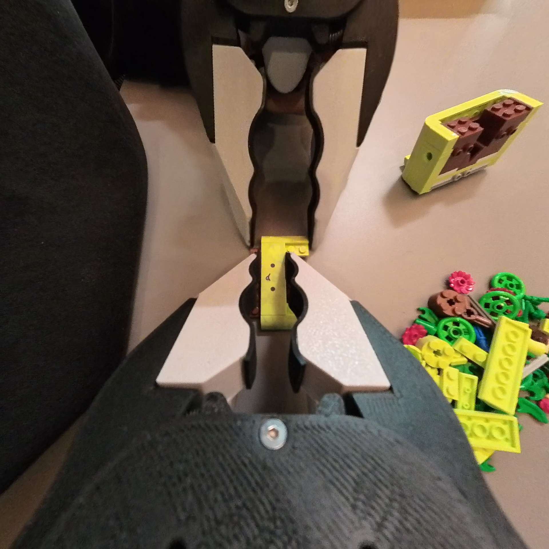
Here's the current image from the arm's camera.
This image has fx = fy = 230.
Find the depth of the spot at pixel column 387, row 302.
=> 15.0 cm
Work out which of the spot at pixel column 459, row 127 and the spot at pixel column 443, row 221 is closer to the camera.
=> the spot at pixel column 459, row 127
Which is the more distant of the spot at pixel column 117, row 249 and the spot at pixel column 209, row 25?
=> the spot at pixel column 117, row 249
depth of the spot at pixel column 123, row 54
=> 20.5 cm
